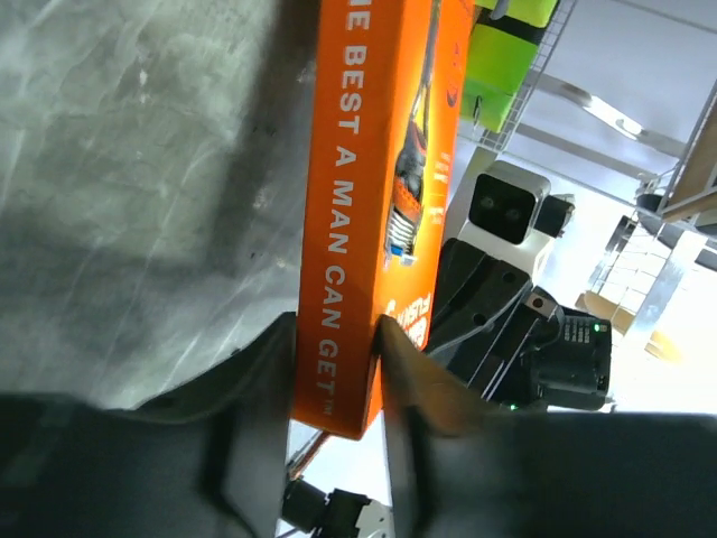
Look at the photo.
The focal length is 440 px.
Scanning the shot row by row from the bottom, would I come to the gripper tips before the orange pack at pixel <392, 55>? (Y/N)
Y.
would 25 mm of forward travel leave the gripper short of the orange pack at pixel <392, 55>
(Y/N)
Y
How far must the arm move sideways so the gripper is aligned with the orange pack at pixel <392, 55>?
15 mm to the right, more or less.
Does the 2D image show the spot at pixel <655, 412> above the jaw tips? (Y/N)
N.
